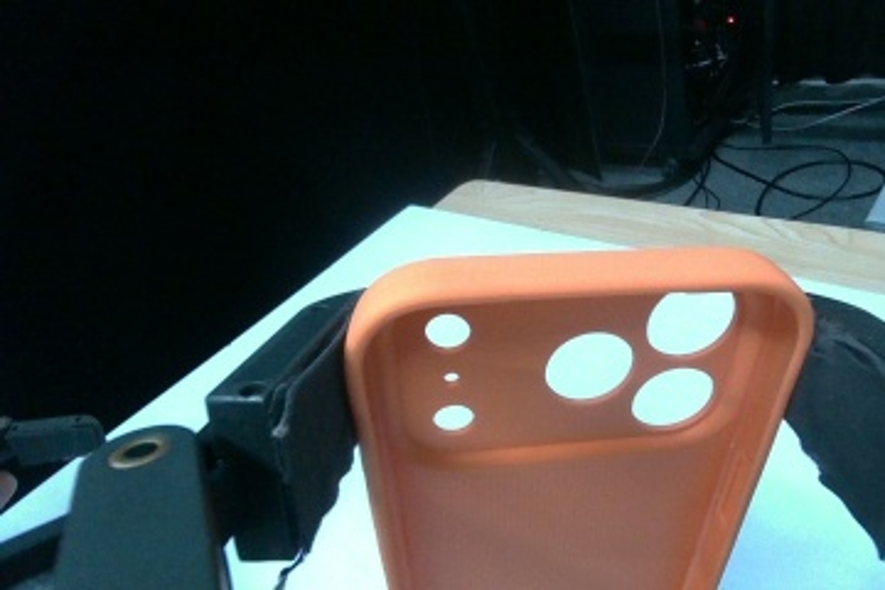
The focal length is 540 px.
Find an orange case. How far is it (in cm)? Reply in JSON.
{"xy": [554, 497], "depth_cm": 10.0}
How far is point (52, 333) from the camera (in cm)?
83.2
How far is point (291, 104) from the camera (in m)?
1.100
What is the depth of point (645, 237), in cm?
49.2
